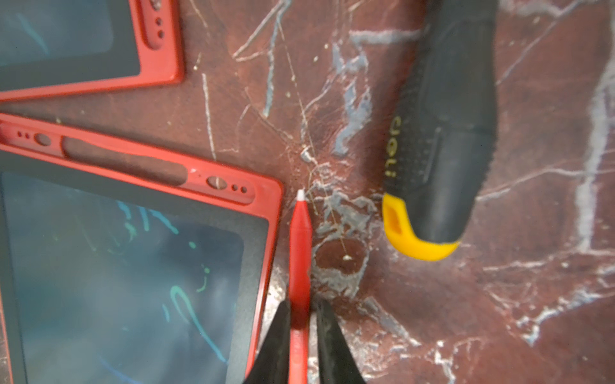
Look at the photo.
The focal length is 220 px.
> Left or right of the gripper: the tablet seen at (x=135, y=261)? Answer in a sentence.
Relative to the gripper, the tablet seen at (x=135, y=261) is on the left.
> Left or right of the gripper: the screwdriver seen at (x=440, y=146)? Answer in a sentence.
Relative to the gripper, the screwdriver seen at (x=440, y=146) is on the right.
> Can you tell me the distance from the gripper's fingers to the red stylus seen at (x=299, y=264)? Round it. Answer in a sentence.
Distance from the claw tips to the red stylus seen at (x=299, y=264) is estimated at 2 centimetres.
